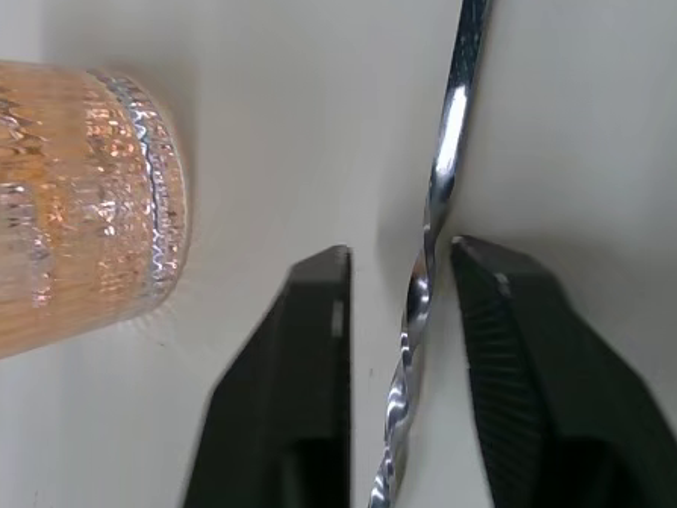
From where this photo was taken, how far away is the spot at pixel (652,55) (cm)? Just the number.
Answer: 8.0
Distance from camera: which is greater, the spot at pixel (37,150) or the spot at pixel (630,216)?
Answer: spot at pixel (37,150)
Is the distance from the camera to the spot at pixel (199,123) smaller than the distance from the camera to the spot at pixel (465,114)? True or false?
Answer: False
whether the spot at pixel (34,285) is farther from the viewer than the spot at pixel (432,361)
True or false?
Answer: True
